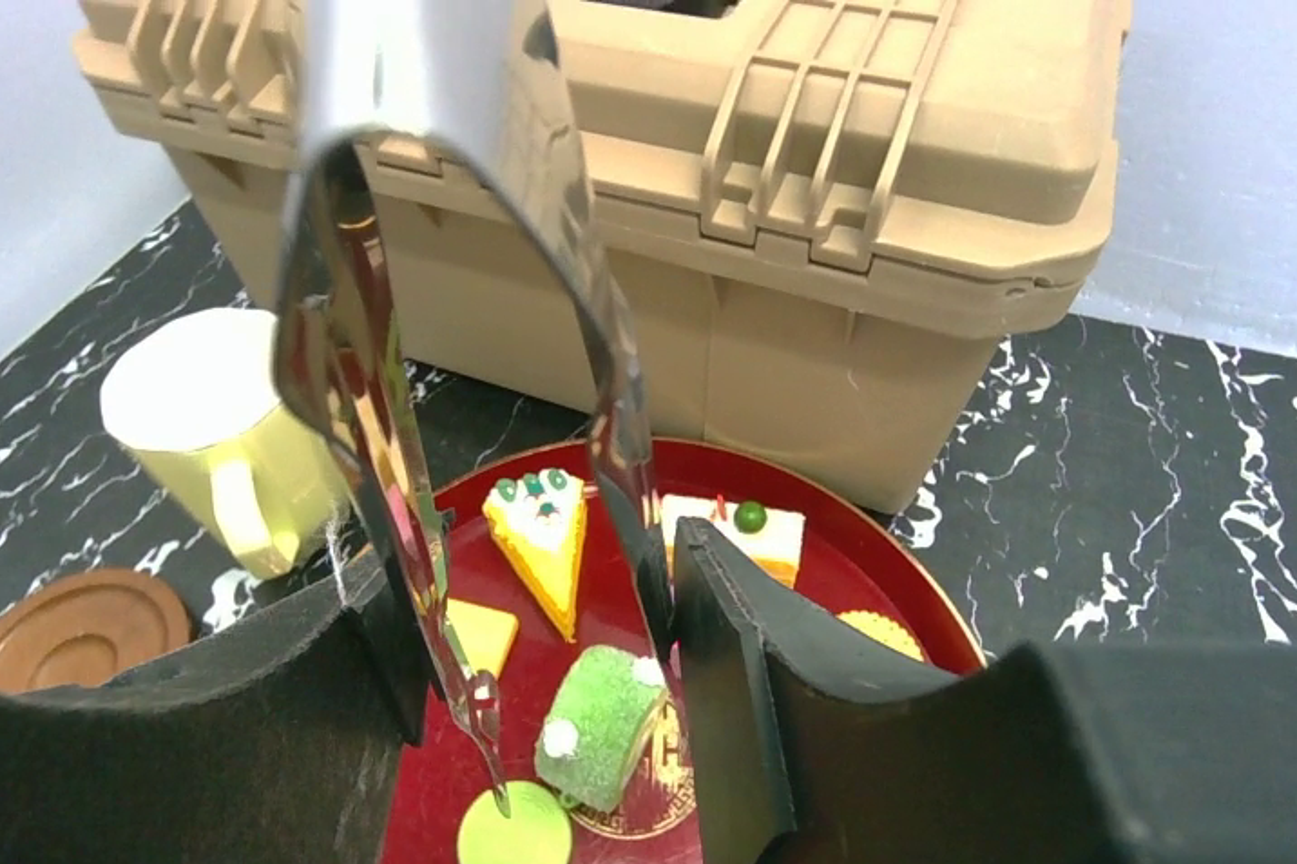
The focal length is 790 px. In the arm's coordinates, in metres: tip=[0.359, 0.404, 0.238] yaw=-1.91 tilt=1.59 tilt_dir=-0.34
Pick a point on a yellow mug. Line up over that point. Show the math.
Yellow mug: pixel (196, 417)
Spot straight below the gripper: (620, 837)
Gap right in the picture ≈ -0.159 m
Gap up in the picture ≈ 0.132 m
Picture right, in the arm's axes = (cos(yaw), sin(yaw)) = (cos(-1.91), sin(-1.91)) = (-0.333, -0.943)
Picture up, in the arm's axes = (-sin(yaw), cos(yaw)) = (0.943, -0.333)
Move = gap right × picture right + gap up × picture up = -0.159 × (-0.333, -0.943) + 0.132 × (0.943, -0.333) = (0.177, 0.106) m
New position = tip + move = (0.359, 0.404) + (0.177, 0.106) = (0.536, 0.510) m
Distance to move = √(0.177² + 0.106²) = 0.206 m
Already lined up (within 0.02 m)? 0.206 ≥ 0.02, so no
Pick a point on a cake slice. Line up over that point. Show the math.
Cake slice: pixel (533, 508)
Spot straight below the gripper: (620, 837)
Gap right in the picture ≈ -0.033 m
Gap up in the picture ≈ 0.129 m
Picture right, in the arm's axes = (cos(yaw), sin(yaw)) = (cos(-1.91), sin(-1.91)) = (-0.333, -0.943)
Picture up, in the arm's axes = (-sin(yaw), cos(yaw)) = (0.943, -0.333)
Move = gap right × picture right + gap up × picture up = -0.033 × (-0.333, -0.943) + 0.129 × (0.943, -0.333) = (0.133, -0.012) m
New position = tip + move = (0.359, 0.404) + (0.133, -0.012) = (0.492, 0.392) m
Distance to move = √(0.133² + (-0.012)²) = 0.134 m
Already lined up (within 0.02 m)? 0.134 ≥ 0.02, so no
